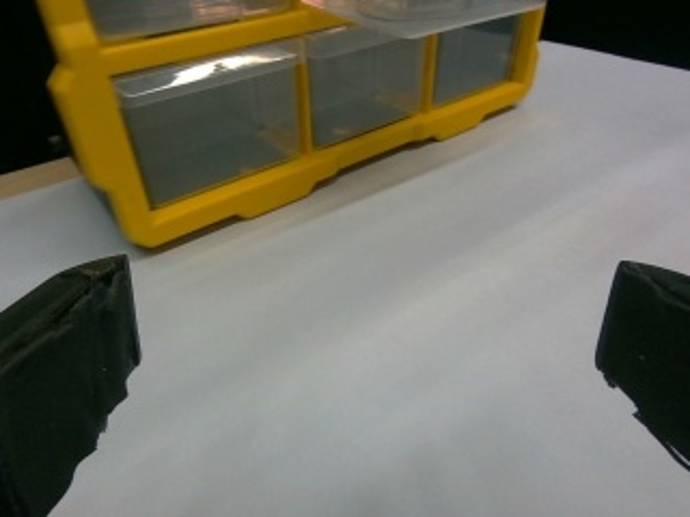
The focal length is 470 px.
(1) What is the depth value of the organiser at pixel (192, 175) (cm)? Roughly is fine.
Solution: 29 centimeters or so.
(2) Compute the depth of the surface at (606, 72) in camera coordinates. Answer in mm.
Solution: About 553 millimeters.
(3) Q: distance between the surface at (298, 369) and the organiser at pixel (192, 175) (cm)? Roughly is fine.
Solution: Approximately 15 centimeters.
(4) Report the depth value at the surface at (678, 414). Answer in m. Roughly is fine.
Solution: About 0.08 meters from the camera.
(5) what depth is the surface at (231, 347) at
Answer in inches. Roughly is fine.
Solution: 9 inches.
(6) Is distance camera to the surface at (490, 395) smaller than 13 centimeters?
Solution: no
